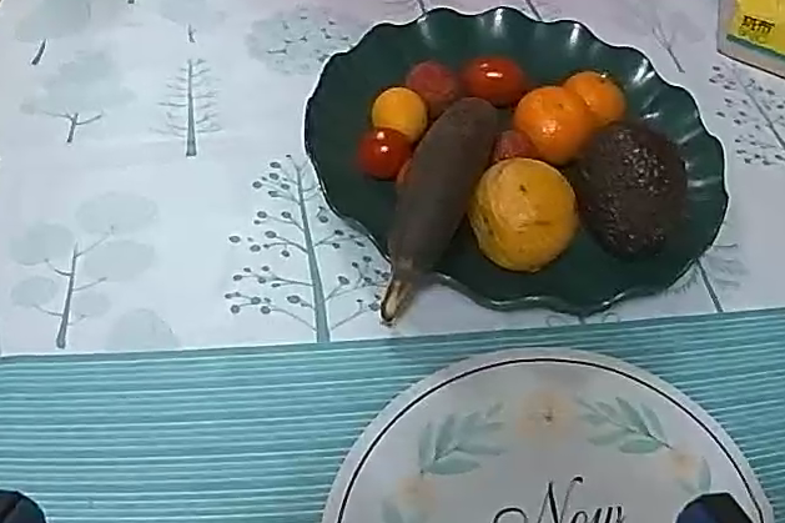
Input: Which of the image's two halves, left or right, should you print if you want the avocado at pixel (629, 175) in the print?
Output: right
Input: If a cursor that belongs on the tomato at pixel (491, 79) sat on the avocado instead, which way would it be off, right or left?
Output: right
